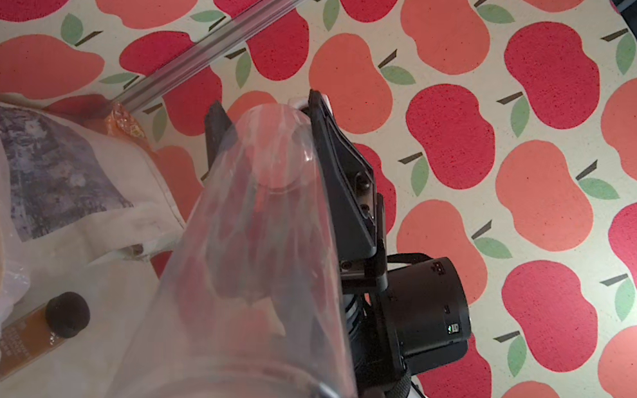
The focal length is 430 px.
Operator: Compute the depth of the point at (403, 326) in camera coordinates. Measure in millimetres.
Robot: 269
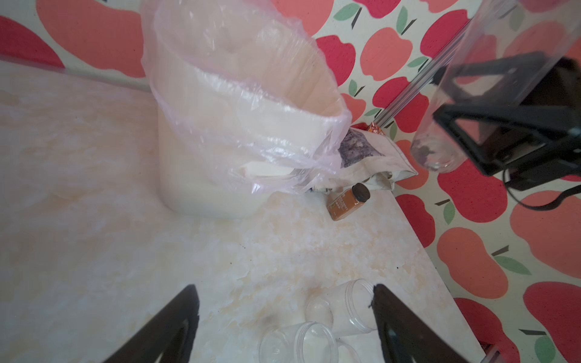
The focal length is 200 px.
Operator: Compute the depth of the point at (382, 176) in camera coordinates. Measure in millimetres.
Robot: 568
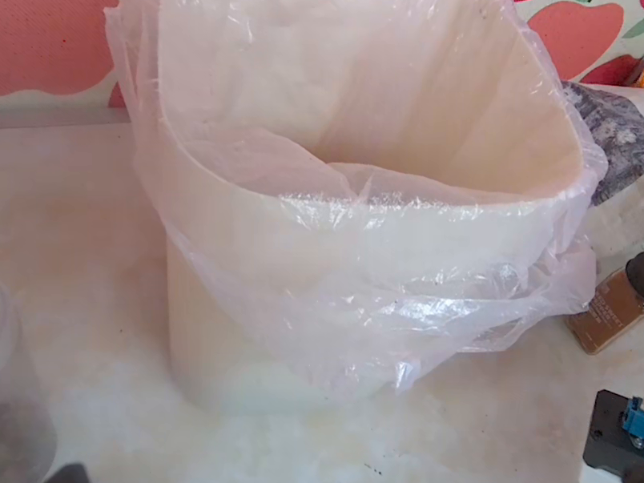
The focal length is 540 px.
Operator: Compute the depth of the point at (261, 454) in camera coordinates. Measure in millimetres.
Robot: 409
